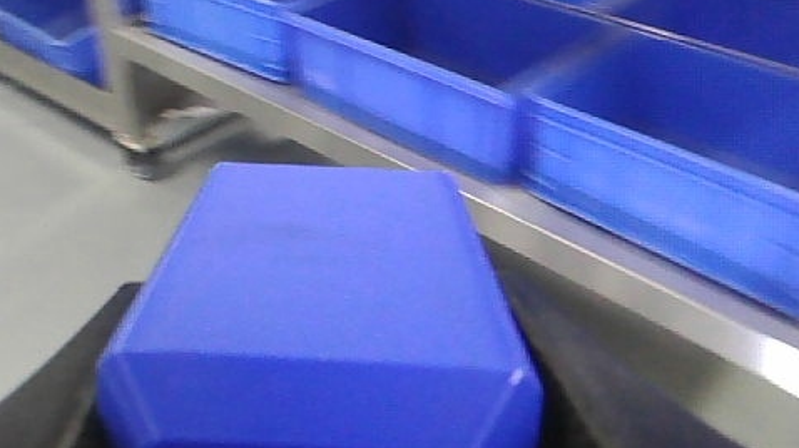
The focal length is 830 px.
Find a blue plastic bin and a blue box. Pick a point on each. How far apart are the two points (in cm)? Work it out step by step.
Blue plastic bin: pixel (320, 376), depth ~ 8.6 cm
Blue box: pixel (761, 203), depth ~ 96.6 cm
Difference in the image plane ~ 51.8 cm
Depth difference = 96.6 - 8.6 = 88.0 cm
Total distance = sqrt(difference in the image plane**2 + depth difference**2) = sqrt(51.8**2 + 88.0**2) = 102.1 cm
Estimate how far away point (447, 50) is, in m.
1.615
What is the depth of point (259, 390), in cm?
8.6
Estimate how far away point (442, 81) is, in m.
1.213
